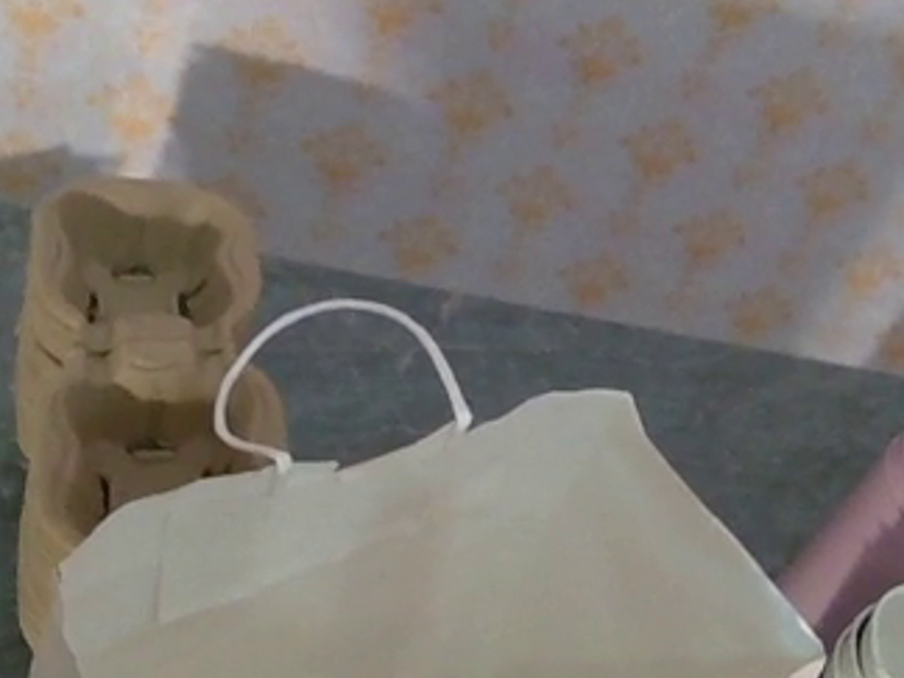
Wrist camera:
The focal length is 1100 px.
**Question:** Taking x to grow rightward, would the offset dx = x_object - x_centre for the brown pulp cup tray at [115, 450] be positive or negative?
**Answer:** negative

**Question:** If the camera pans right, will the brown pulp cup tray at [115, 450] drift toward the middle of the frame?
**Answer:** no

